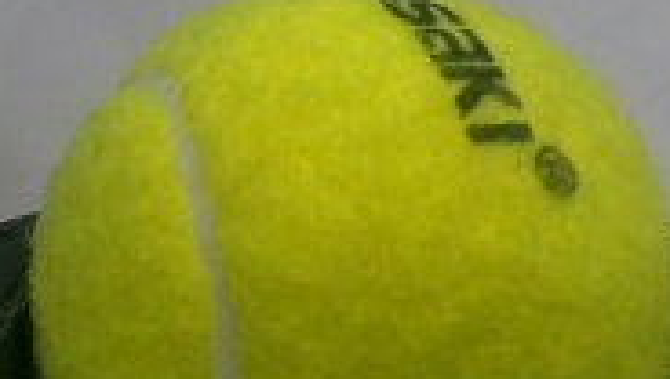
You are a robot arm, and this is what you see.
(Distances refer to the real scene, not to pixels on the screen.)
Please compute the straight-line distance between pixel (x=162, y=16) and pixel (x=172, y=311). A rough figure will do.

Taking depth into account, pixel (x=162, y=16) and pixel (x=172, y=311) are 207 mm apart.

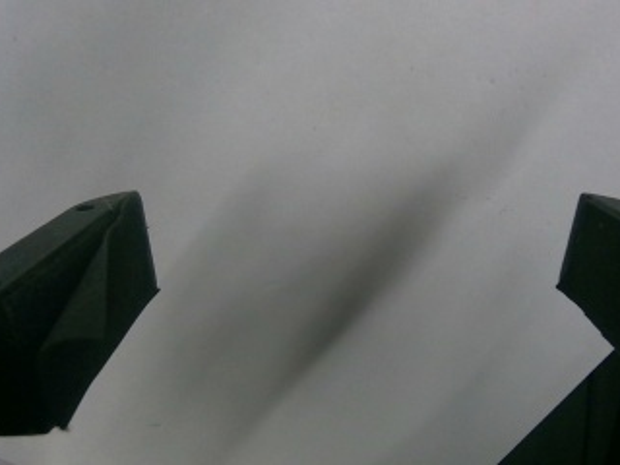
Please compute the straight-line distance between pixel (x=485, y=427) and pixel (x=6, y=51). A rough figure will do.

Taking depth into account, pixel (x=485, y=427) and pixel (x=6, y=51) are 191 mm apart.

